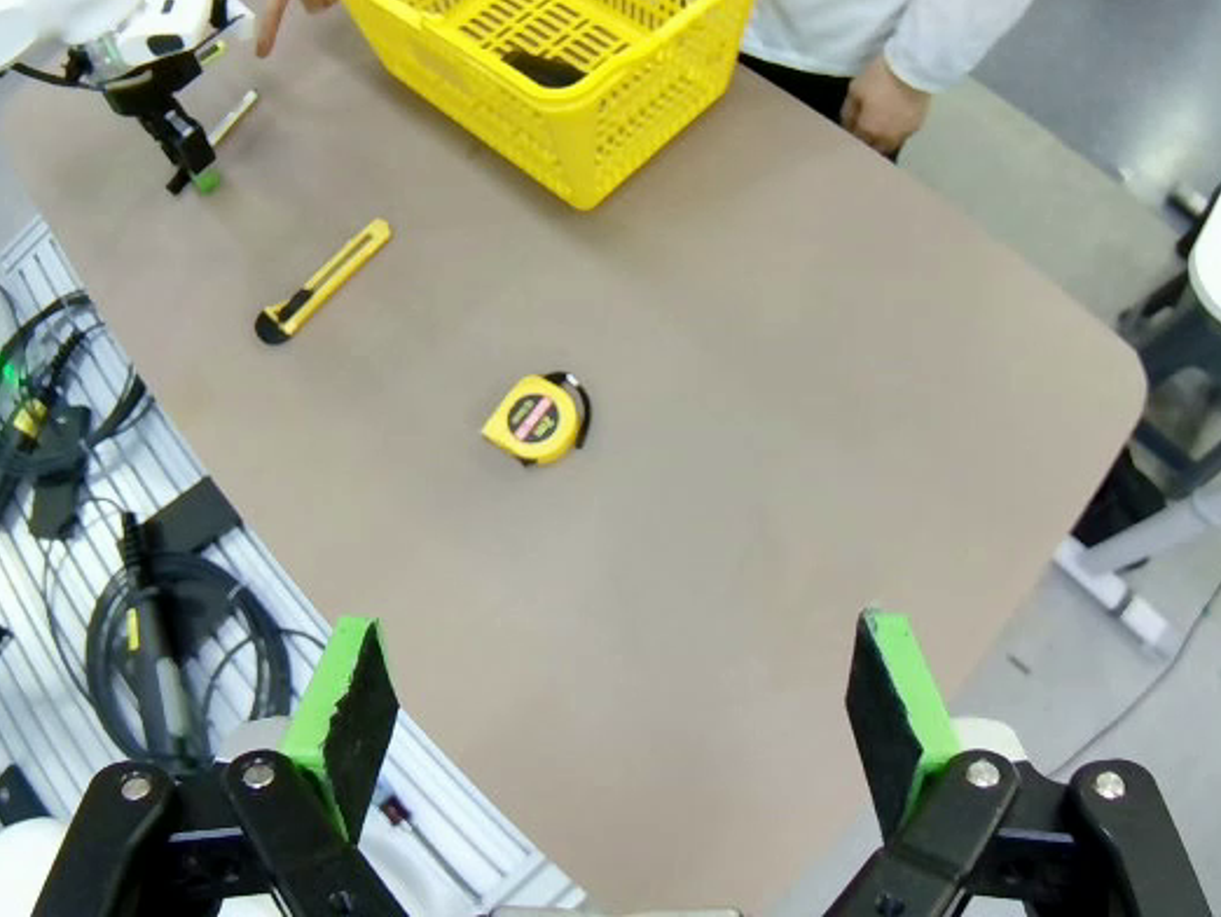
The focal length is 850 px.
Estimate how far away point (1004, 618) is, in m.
0.550
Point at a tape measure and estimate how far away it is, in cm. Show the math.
Location: (543, 419)
Endpoints: (515, 456), (577, 379)
Size in pixels = sqrt((577 - 515)^2 + (456 - 379)^2) = 99 px
Actual size: about 7.4 cm
Distance = focal length * actual size / size in pixels = 850 * 7.4 / 99 = 63.5 cm
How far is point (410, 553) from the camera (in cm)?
60.0
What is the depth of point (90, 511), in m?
0.781
